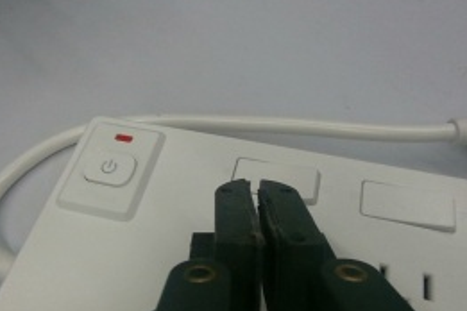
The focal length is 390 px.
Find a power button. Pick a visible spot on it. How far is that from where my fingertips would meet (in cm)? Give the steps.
Where the fingertips would meet: at (250, 211), depth ≈ 11.2 cm
Power button: at (110, 167), depth ≈ 13.8 cm
Ahead = object depth - fingertip depth = 13.8 - 11.2 = 2.6 cm
Right of the fingertips ≈ -4.8 cm
Down from the fingertips ≈ -1.4 cm
Distance = √(ahead² + right² + down²) = √(2.6² + (-4.8)² + (-1.4)²) = 5.6 cm
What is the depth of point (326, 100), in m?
0.185
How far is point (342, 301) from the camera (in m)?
0.062
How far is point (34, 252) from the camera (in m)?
0.125
